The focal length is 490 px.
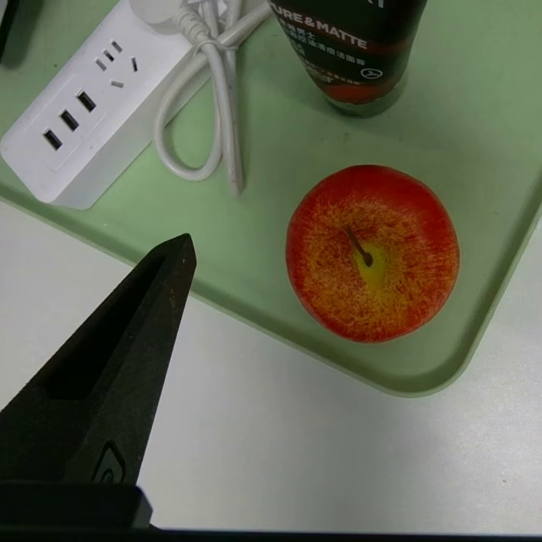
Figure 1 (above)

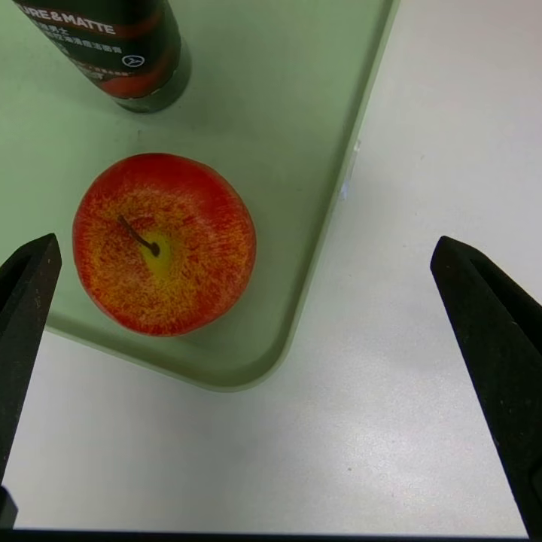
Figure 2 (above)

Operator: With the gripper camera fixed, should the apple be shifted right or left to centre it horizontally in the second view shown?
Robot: right
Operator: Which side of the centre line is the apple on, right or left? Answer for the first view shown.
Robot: right
